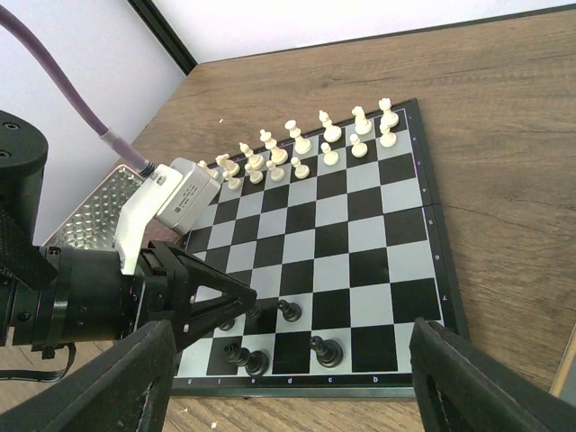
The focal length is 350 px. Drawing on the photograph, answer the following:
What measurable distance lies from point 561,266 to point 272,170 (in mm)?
267

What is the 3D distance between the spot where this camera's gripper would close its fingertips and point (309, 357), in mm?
181

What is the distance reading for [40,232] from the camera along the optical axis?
0.64m

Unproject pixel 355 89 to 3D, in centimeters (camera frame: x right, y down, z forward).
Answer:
(8.9, -16.1, 44.7)

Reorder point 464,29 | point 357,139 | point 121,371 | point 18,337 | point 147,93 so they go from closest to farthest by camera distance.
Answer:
point 121,371 < point 18,337 < point 357,139 < point 464,29 < point 147,93

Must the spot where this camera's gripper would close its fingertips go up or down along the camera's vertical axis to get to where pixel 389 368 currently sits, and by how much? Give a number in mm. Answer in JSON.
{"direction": "down", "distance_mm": 67}

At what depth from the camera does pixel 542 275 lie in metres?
0.23

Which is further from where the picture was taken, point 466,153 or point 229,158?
point 229,158

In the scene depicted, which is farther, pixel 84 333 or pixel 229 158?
pixel 229 158

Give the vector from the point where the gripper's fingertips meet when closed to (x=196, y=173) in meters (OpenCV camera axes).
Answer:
(-0.055, -0.060, 0.114)

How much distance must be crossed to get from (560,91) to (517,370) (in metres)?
0.25

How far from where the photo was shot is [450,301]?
0.24 metres

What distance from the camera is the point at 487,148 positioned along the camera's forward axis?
0.31 metres

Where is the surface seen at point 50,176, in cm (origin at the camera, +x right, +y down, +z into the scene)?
(-43.2, -7.2, 63.8)

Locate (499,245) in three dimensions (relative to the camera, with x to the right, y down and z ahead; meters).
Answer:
(0.159, 0.022, 0.260)

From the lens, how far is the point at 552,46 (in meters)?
0.34

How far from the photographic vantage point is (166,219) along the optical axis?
0.677ft

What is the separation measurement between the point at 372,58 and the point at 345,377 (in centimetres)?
40.4

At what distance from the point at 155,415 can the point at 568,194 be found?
0.30 m

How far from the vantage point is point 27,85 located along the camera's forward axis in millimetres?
589

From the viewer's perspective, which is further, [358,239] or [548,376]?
[358,239]

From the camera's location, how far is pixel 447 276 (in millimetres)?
248

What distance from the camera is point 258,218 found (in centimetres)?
36.9

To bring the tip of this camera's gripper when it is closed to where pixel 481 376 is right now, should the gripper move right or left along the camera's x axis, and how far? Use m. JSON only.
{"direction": "right", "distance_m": 0.034}

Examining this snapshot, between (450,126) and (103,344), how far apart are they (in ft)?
1.45

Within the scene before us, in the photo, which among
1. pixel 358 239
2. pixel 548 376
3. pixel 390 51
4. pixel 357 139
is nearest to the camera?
pixel 548 376

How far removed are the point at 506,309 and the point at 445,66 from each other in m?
0.28
